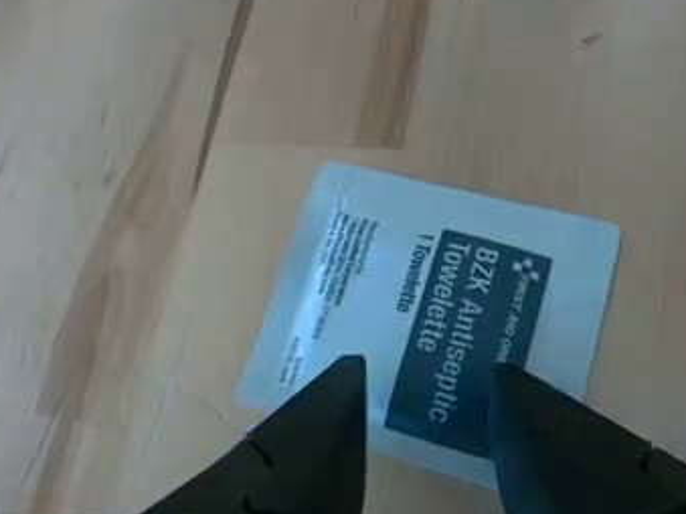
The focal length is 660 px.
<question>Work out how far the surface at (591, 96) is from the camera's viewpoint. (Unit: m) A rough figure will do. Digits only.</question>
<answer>0.12</answer>
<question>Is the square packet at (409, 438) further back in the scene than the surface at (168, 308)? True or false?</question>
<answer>false</answer>
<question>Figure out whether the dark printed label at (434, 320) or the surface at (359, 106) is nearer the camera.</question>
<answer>dark printed label at (434, 320)</answer>
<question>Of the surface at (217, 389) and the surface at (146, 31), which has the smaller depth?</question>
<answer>surface at (217, 389)</answer>
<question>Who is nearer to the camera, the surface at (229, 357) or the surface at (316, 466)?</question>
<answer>surface at (316, 466)</answer>
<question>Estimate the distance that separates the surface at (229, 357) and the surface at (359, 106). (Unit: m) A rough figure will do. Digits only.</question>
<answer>0.06</answer>
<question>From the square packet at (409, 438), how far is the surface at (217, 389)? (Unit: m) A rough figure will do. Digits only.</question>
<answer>0.04</answer>
